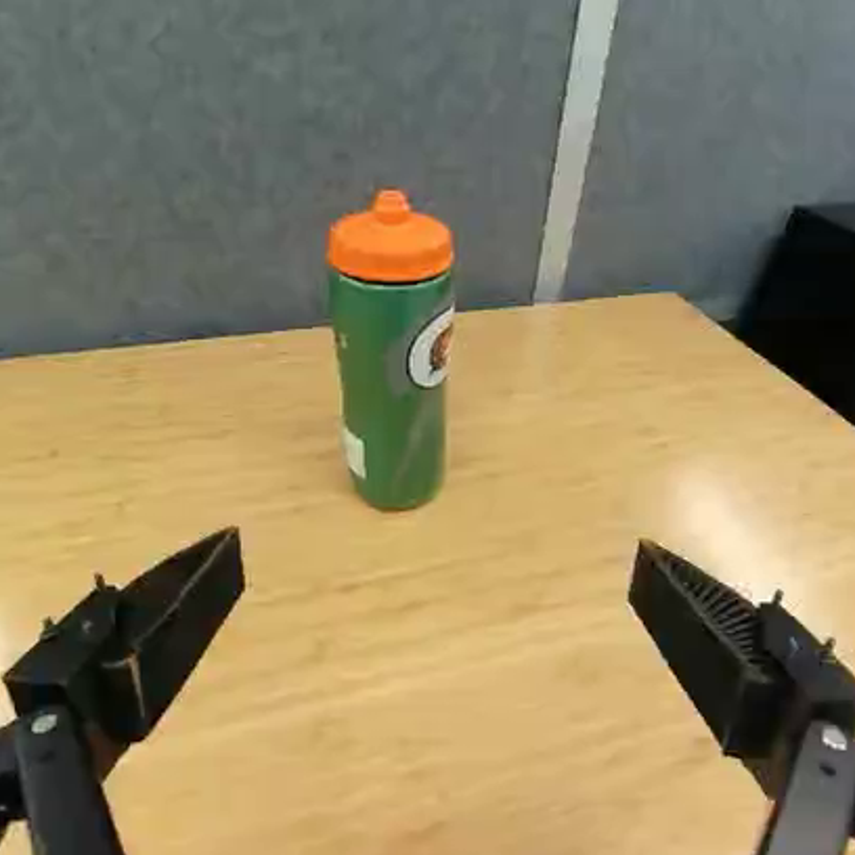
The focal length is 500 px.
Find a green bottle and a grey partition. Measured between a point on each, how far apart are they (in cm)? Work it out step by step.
Green bottle: at (376, 401), depth ≈ 30.8 cm
Grey partition: at (166, 145), depth ≈ 45.8 cm
Difference across the image ≈ 32.8 cm
Depth difference = 45.8 − 30.8 = 15.0 cm
Distance = √(difference across the image² + depth difference²) = √(32.8² + 15.0²) = 36.1 cm
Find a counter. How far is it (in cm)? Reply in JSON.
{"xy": [585, 751], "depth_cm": 25.6}
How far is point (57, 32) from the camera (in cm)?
38.6
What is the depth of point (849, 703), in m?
0.104
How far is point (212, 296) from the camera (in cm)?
55.5
